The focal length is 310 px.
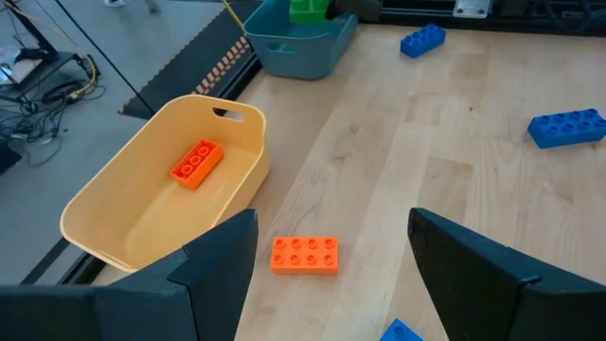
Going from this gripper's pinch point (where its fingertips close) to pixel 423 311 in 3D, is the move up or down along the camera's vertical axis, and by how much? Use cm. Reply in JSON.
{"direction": "down", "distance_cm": 9.9}

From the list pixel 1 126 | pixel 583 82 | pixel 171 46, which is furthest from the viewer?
pixel 171 46

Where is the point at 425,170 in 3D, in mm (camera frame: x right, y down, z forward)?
(136, -4, 348)

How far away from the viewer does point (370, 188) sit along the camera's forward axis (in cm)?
34.6

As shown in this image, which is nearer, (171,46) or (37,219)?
(37,219)

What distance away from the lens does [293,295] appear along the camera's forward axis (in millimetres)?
286

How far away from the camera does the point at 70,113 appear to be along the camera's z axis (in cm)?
201.6

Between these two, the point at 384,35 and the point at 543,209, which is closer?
the point at 543,209

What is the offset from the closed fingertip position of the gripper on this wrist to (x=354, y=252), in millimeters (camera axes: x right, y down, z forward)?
(38, 59, 194)

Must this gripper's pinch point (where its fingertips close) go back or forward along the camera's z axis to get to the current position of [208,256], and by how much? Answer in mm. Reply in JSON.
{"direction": "back", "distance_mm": 38}

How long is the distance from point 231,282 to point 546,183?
356 mm

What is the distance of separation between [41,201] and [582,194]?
209.3 centimetres

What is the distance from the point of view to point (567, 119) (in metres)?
0.333

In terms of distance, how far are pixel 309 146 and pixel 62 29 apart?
11.123ft

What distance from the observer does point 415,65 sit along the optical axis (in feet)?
1.521

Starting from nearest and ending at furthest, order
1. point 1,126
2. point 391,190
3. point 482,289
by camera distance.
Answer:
point 482,289
point 391,190
point 1,126

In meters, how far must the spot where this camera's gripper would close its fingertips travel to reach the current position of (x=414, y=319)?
0.199

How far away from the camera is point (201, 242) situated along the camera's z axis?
79 millimetres

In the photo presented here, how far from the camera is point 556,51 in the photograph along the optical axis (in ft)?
1.407

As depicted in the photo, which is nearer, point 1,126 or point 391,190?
point 391,190

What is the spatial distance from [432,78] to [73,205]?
464 mm

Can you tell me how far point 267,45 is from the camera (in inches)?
17.66

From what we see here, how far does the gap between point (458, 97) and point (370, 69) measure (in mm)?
137

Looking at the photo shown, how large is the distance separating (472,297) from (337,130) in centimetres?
34.8

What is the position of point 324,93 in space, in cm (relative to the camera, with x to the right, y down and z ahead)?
(2.8, -12.0, 46.0)

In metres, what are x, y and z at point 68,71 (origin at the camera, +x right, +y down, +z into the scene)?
(-1.808, -0.775, 2.310)

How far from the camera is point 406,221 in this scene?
0.315 meters
